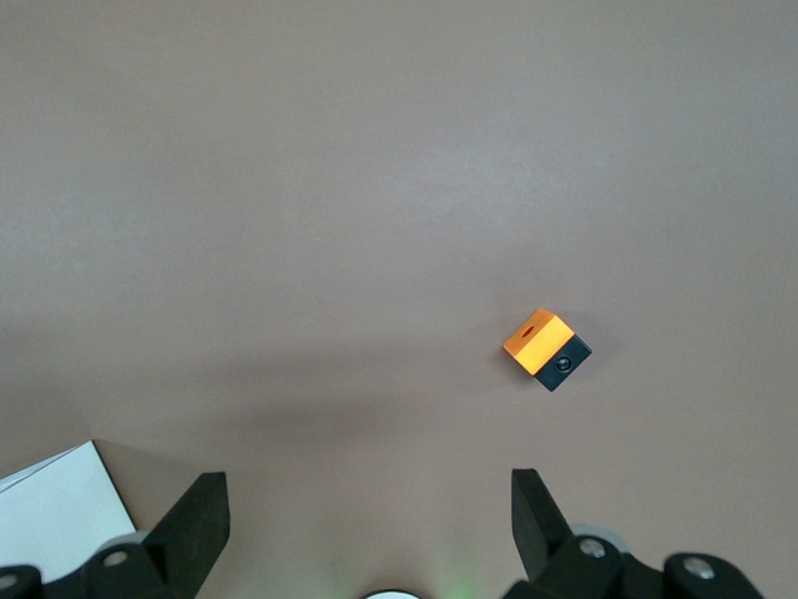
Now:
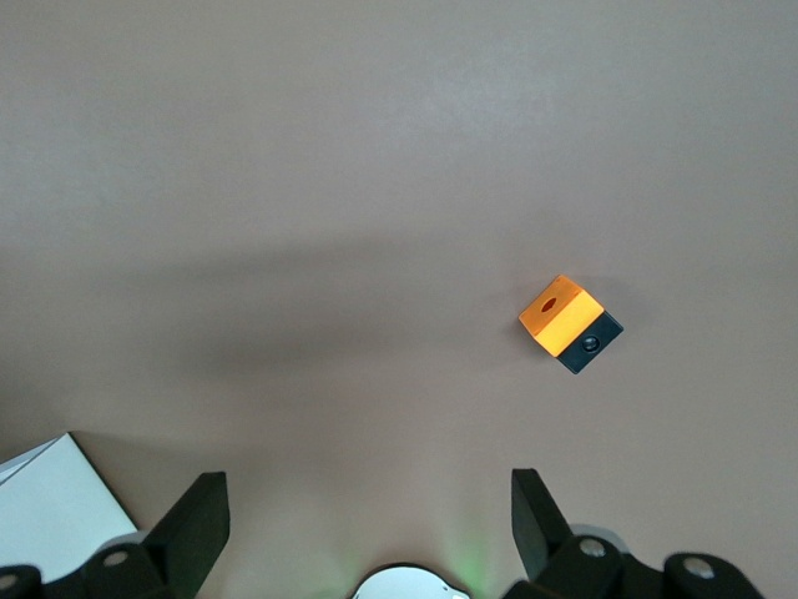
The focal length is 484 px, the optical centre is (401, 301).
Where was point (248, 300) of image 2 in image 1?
[266, 322]
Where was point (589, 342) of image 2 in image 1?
[562, 362]
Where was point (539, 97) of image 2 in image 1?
[517, 161]
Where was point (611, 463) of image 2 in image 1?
[591, 490]
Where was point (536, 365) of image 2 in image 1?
[518, 388]
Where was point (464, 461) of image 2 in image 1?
[453, 483]
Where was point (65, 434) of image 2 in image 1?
[88, 442]
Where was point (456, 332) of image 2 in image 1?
[448, 357]
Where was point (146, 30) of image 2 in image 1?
[206, 100]
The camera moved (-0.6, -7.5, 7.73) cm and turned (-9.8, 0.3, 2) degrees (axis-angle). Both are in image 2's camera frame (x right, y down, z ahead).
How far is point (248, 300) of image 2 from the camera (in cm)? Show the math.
Same point in image 1: (266, 322)
Lens distortion: small
With the camera's turn undone = (266, 322) rotated by (9.8, -0.3, -2) degrees = (262, 244)
Shift in y = 244 - 300 = -56 px
Pixels from centre = 244 - 301 = -57 px
Depth = (focal length × move down - pixels from centre × move ahead) / shift = (484 × (-7.5) - (-57) × 7.73) / (-56) = (-3630 - (-440.61)) / (-56) = -3189.39 / (-56) = 57.0 cm
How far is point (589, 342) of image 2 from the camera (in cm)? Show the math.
Same point in image 1: (562, 362)
Lens distortion: small
With the camera's turn undone = (562, 362) rotated by (9.8, -0.3, -2) degrees = (559, 273)
Shift in y = 273 - 342 = -69 px
Pixels from centre = 273 - 301 = -28 px
Depth = (focal length × move down - pixels from centre × move ahead) / shift = (484 × (-7.5) - (-28) × 7.73) / (-69) = (-3630 - (-216.44)) / (-69) = -3413.56 / (-69) = 49.5 cm
